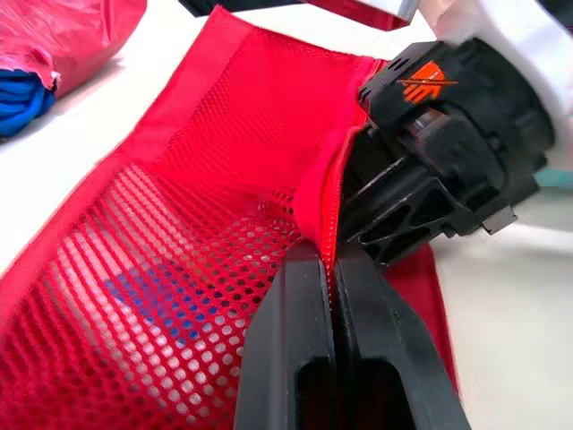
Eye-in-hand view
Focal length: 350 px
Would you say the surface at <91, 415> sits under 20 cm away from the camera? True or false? true
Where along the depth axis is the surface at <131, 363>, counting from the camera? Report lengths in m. 0.101 m
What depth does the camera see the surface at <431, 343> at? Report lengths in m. 0.061 m
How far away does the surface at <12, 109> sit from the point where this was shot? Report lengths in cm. 30.6 cm
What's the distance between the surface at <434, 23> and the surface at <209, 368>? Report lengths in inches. 4.9 in
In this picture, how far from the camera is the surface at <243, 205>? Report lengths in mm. 152 mm
